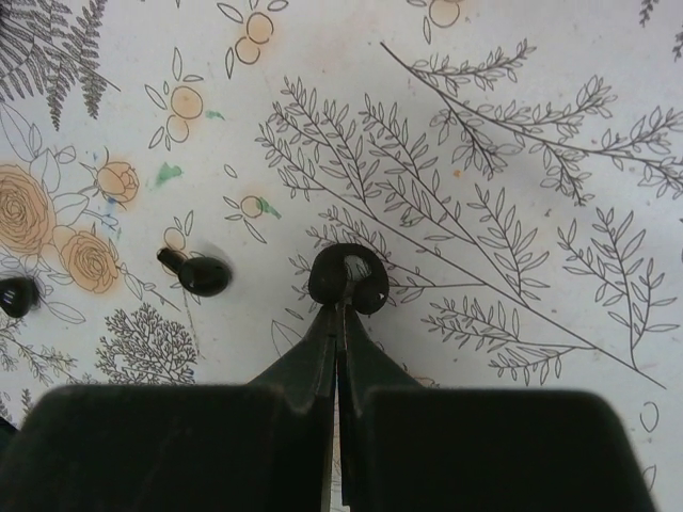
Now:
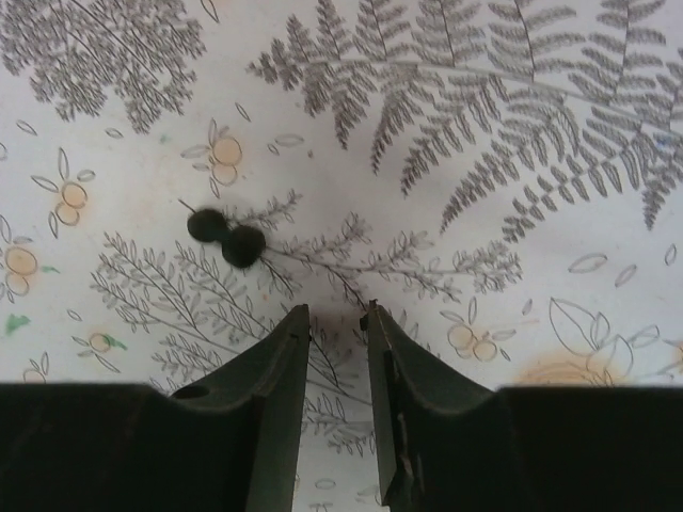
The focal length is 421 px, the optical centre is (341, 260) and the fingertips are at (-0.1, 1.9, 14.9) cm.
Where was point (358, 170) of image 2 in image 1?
[621, 18]
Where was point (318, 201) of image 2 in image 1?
[555, 57]
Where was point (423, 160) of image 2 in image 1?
out of view
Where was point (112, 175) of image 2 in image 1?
[308, 6]
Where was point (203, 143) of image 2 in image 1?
out of view
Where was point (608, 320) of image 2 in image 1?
out of view
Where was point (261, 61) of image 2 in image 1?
out of view
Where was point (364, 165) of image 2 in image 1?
[631, 14]
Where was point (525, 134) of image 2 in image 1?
out of view
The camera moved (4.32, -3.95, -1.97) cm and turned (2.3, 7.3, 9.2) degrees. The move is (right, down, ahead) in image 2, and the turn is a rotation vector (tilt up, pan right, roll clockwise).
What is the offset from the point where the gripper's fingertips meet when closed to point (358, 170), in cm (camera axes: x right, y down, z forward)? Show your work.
Match in image 1: (621, 18)
Lens distortion: small
Without the rotation = (621, 18) rotated by (-2.3, -7.3, -9.2) degrees = (508, 21)
Disparity in x = 508 - 358 = 150 px
Pixels from centre = 508 - 341 = 167 px
Depth = (focal length × move right - pixels from centre × move ahead) / disparity = (421 × 4.32 - 167 × (-1.97)) / 150 = (1818.72 - (-328.99)) / 150 = 2147.71 / 150 = 14.3 cm
Right of the camera = (x - centre x) × depth / focal length = (358 - 341) × 14.3 / 421 = 0.6 cm
Down from the camera = (y - centre y) × depth / focal length = (170 - 260) × 14.3 / 421 = -3.1 cm
From the fingertips = (right, down, depth) - fingertips = (0.6, -3.1, 14.3) - (-0.1, 1.9, 14.9) = (0.7, -5.0, -0.6) cm
If I closed now, would that point be between the fingertips? no
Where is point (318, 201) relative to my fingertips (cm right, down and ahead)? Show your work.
Match in image 1: (555, 57)
Lens distortion: small
Without the rotation = (555, 57) rotated by (-2.3, -7.3, -9.2) degrees = (457, 61)
Disparity in y = 61 - 201 = -140 px
Pixels from centre = 61 - 260 = -199 px
Depth = (focal length × move down - pixels from centre × move ahead) / disparity = (421 × (-3.95) - (-199) × (-1.97)) / (-140) = (-1662.95 - 392.03) / (-140) = -2054.98 / (-140) = 14.7 cm
Right of the camera = (x - centre x) × depth / focal length = (318 - 341) × 14.7 / 421 = -0.8 cm
Down from the camera = (y - centre y) × depth / focal length = (201 - 260) × 14.7 / 421 = -2.1 cm
From the fingertips = (right, down, depth) - fingertips = (-0.8, -2.1, 14.7) - (-0.1, 1.9, 14.9) = (-0.7, -4.0, -0.2) cm
If I closed now, would that point be between the fingertips? no
